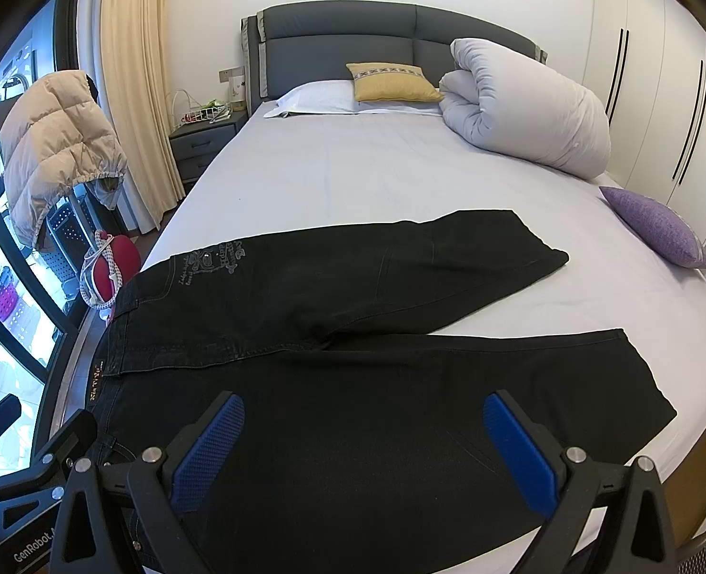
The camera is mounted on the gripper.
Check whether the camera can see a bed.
yes
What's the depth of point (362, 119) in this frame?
41 inches
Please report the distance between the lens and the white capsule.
not visible
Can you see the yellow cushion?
yes
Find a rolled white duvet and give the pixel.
(529, 109)
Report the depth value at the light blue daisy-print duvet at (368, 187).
not visible
